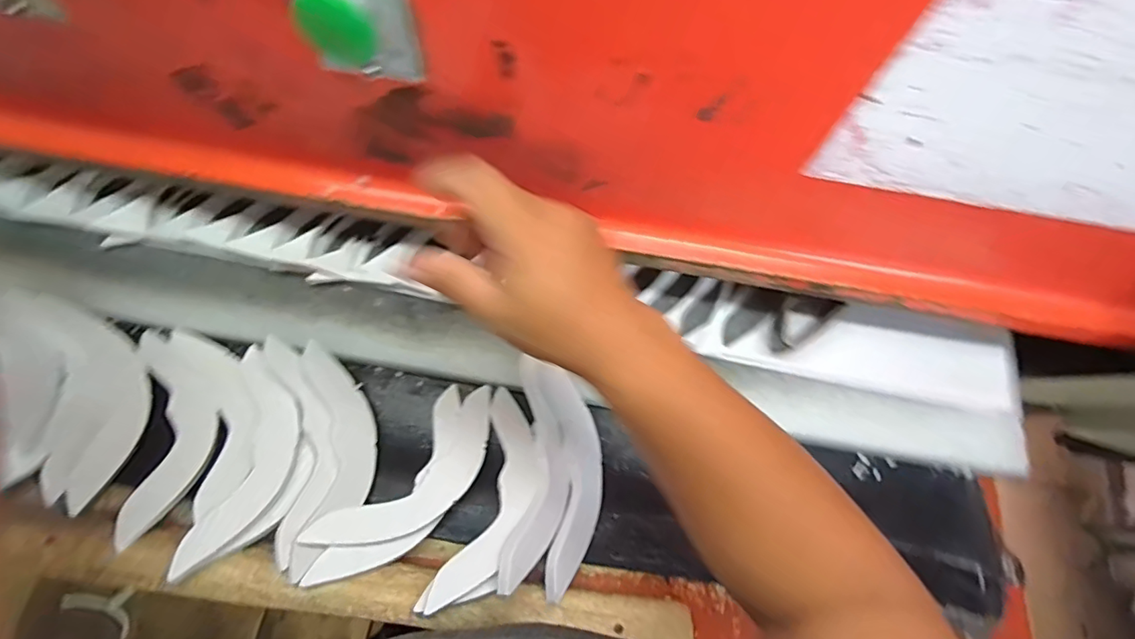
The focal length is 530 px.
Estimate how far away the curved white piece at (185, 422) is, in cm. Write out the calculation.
Opposite edges: (154, 331), (125, 549)
True size: about 19.0 cm
Size in the image = sqrt((154 - 125)^2 + (549 - 331)^2) = 220 px
Distance = focal length * true size / size in the image = 530 * 19.0 / 220 = 45.8 cm
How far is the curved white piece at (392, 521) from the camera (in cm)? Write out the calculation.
Opposite edges: (298, 585), (490, 393)
True size: about 23.0 cm
Size in the image = sqrt((490 - 298)^2 + (585 - 393)^2) = 272 px
Distance = focal length * true size / size in the image = 530 * 23.0 / 272 = 44.8 cm
